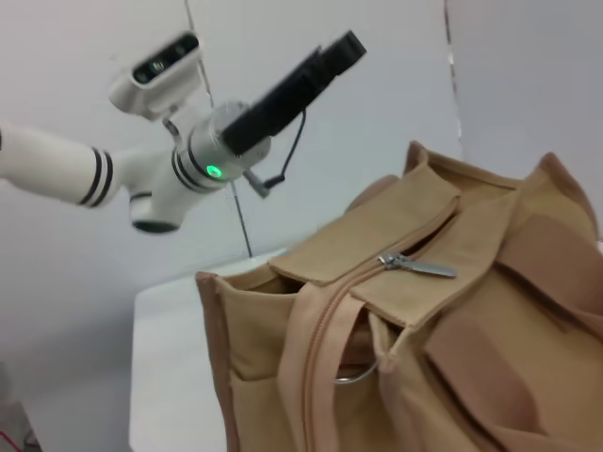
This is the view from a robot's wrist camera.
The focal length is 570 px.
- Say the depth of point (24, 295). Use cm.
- 84.6 centimeters
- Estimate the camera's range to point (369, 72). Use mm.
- 922 millimeters
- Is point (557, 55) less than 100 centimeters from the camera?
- yep
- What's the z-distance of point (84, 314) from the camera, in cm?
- 87.7 centimeters
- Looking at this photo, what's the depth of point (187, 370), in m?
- 0.638 meters
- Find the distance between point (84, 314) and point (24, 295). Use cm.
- 8.9 centimeters
